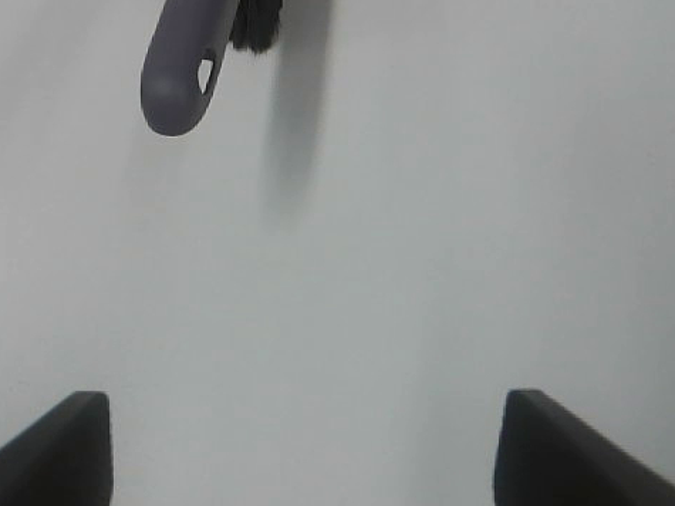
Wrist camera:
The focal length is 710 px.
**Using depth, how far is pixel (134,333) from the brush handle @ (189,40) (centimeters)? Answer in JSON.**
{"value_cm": 17.7}

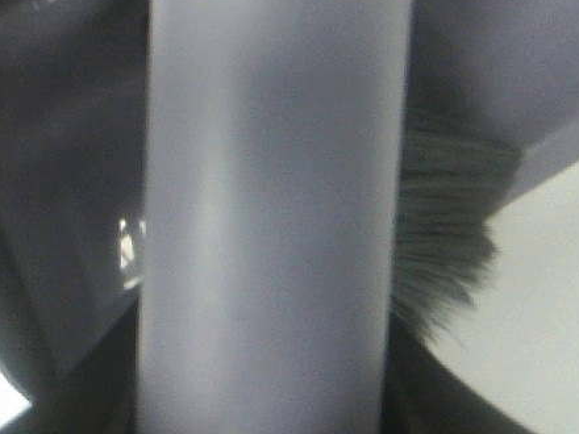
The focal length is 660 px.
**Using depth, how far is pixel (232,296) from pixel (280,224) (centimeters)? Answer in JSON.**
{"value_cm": 1.0}

